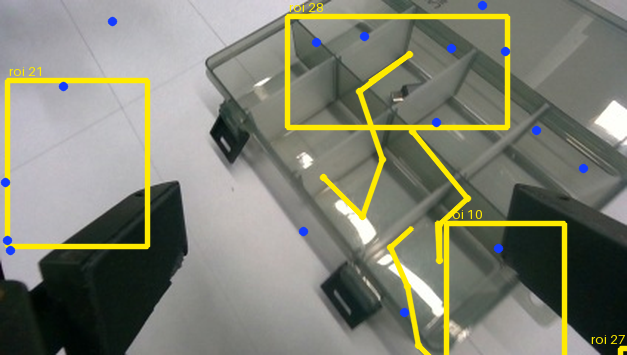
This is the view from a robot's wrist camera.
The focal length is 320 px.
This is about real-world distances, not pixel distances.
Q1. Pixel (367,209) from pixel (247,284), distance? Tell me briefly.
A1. About 8 centimetres, straight-line.

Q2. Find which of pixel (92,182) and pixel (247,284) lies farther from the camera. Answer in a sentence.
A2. The more distant is pixel (92,182).

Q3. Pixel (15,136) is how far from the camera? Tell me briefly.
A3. Depth: 24 centimetres.

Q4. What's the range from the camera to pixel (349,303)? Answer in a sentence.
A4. I'd estimate 16 centimetres.

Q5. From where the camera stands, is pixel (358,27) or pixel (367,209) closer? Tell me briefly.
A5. Should be pixel (367,209).

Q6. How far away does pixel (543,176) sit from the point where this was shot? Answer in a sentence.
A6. The depth is 19 centimetres.

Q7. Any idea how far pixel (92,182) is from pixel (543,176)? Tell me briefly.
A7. Around 29 centimetres.

